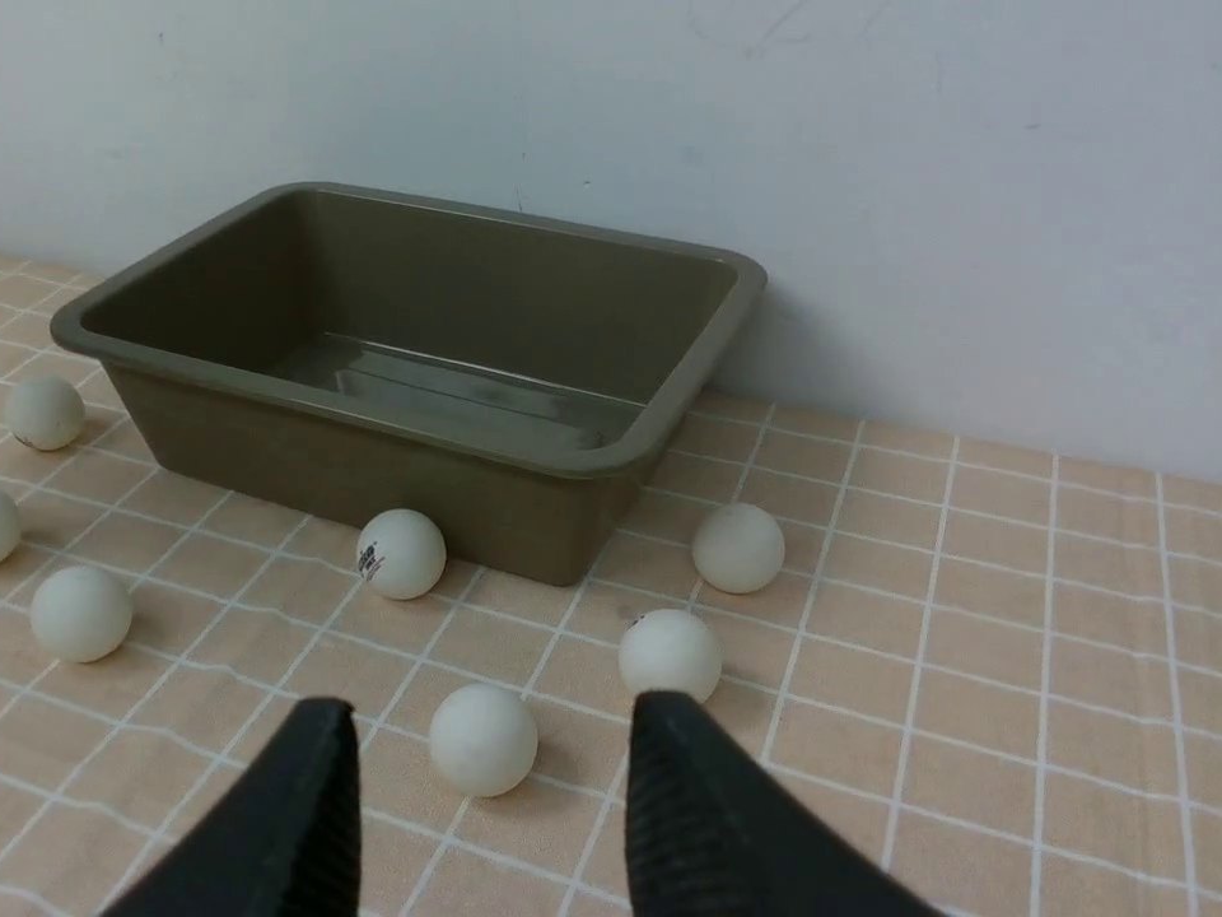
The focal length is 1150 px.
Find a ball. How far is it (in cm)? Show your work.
Pixel: (484, 730)
Opposite edges: (465, 794), (500, 688)
Apparent span = sqrt((500 - 465)^2 + (794 - 688)^2) = 112 px
Actual span: about 4.0 cm
Depth = focal length * actual span / apparent span = 1150 * 4.0 / 112 = 41.1 cm
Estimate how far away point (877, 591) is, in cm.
52.7
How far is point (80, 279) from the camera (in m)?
0.814
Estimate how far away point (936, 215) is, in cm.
57.5
